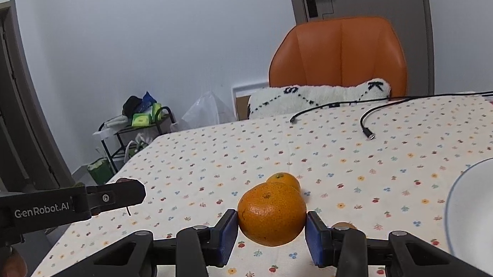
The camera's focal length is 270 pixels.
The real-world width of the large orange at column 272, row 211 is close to 35 millimeters.
